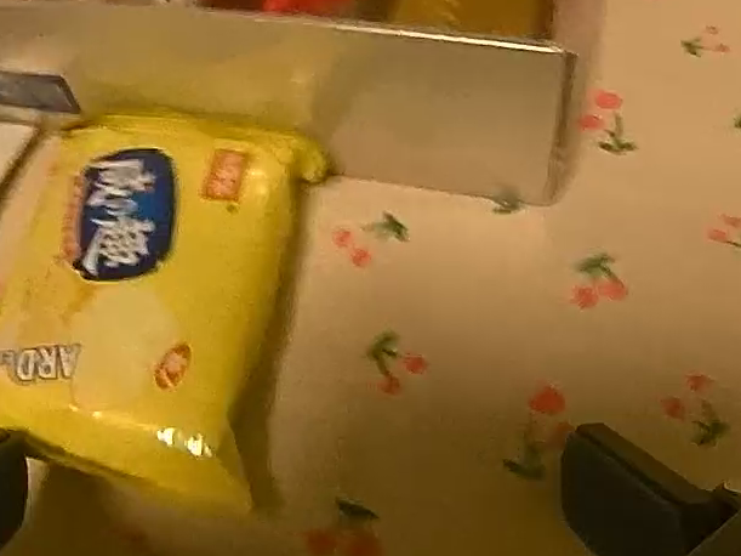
**Check whether the width of the blue oval label is under 1.8 inches. (Y/N)**
Y.

**Depth of the blue oval label from the viewer?**
I'd say 7.1 inches.

**Tell me the distance from the viewpoint to the yellow snack pack.**
Somewhere near 6.3 inches.

